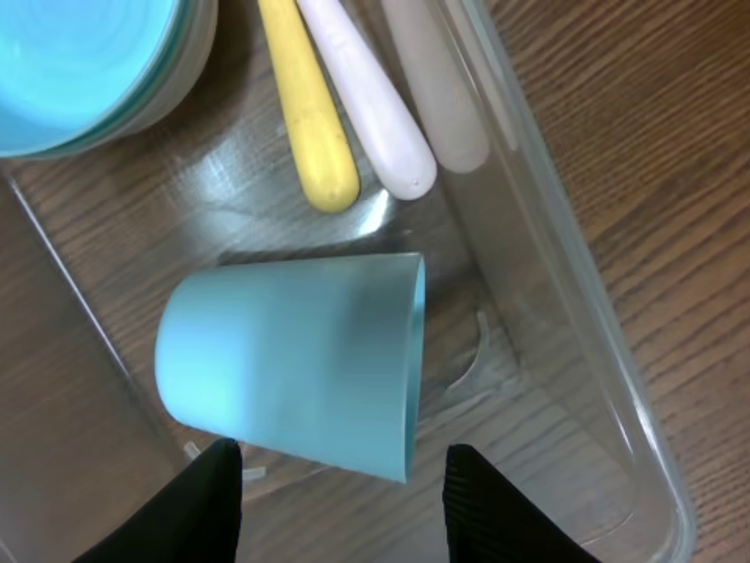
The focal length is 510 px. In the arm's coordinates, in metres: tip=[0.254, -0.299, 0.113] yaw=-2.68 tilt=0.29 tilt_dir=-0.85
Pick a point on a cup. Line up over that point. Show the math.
Cup: at (249, 319)
Spot straight below the gripper: (354, 388)
Offset right in the image ~ -0.033 m
Offset up in the image ~ 0.012 m
Image right, in the arm's axes = (cos(yaw), sin(yaw)) = (cos(-2.68), sin(-2.68)) = (-0.895, -0.445)
Image up, in the arm's axes = (-sin(yaw), cos(yaw)) = (0.445, -0.895)
Move = offset right * image right + offset up * image up = -0.033 * (-0.895, -0.445) + 0.012 * (0.445, -0.895) = (0.035, 0.004) m
New position = tip + move = (0.254, -0.299) + (0.035, 0.004) = (0.289, -0.295) m
Length of the move = sqrt(0.035**2 + 0.004**2) = 0.035 m
Already lined up (within 0.02 m)? 0.035 >= 0.02, so no
